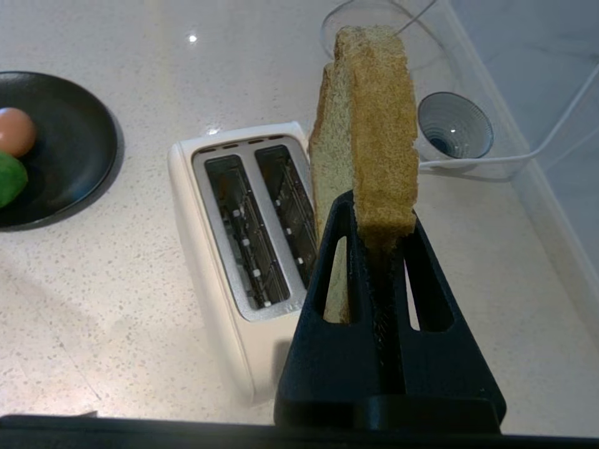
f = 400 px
**Need depth of the spot at pixel (176, 304) from the camera. In cm, please. Roughly is fine.**
44 cm

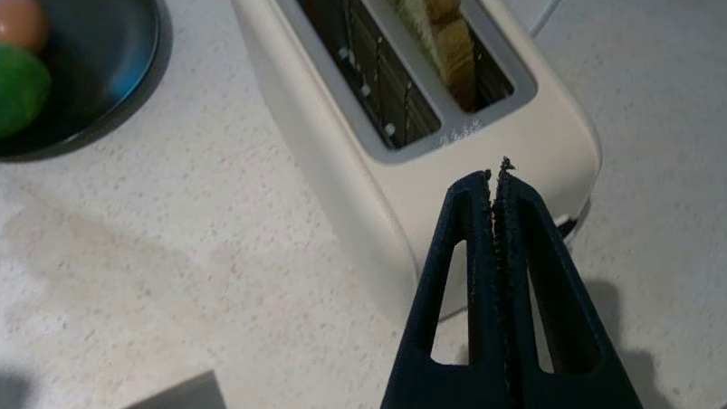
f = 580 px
**Need depth of the toaster at (414, 103) from the camera. In cm, please. Roughly is fine.**
30 cm

